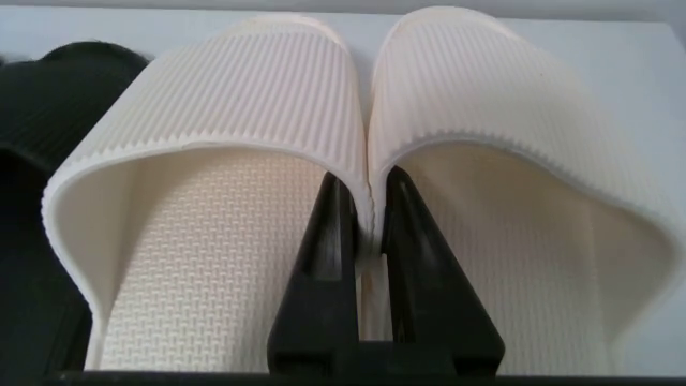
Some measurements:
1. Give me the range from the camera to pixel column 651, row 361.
173 mm.
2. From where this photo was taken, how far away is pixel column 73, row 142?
152 mm.
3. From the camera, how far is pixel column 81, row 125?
162 mm.
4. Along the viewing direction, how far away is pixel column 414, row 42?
147 mm.
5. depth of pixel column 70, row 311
160 mm.
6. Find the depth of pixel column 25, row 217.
176 mm.
